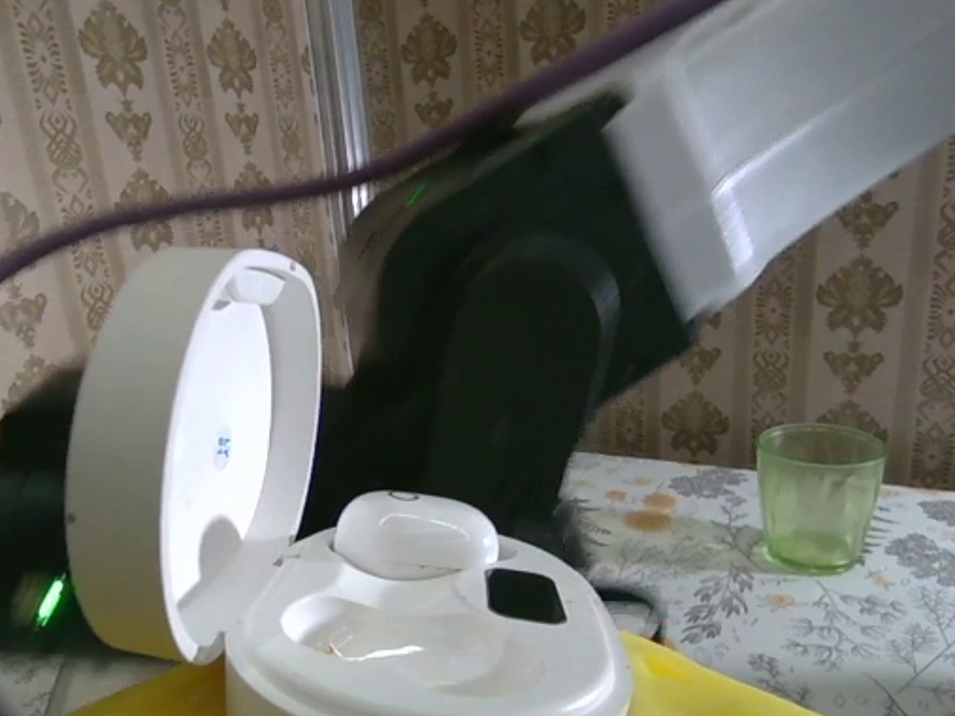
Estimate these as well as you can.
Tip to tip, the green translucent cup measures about 10.9 centimeters.
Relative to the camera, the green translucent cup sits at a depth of 49.6 centimeters.
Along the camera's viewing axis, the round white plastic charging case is 5.6 centimeters out.
